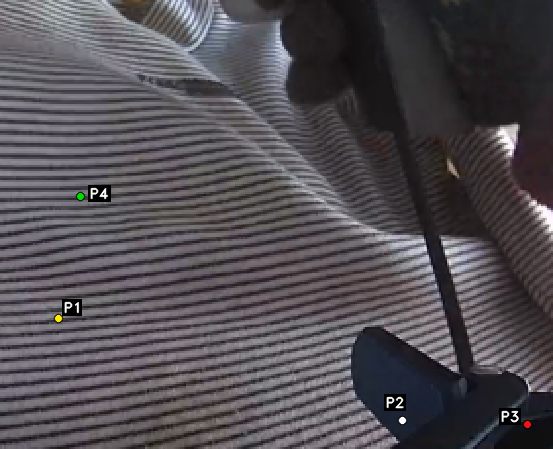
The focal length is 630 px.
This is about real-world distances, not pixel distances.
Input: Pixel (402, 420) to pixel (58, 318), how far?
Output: 9.3cm
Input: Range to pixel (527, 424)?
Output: 9.0cm
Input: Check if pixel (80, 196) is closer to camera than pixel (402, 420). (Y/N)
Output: N
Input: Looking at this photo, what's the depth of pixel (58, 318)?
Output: 15.7cm
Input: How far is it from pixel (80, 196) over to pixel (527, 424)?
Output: 14.5cm
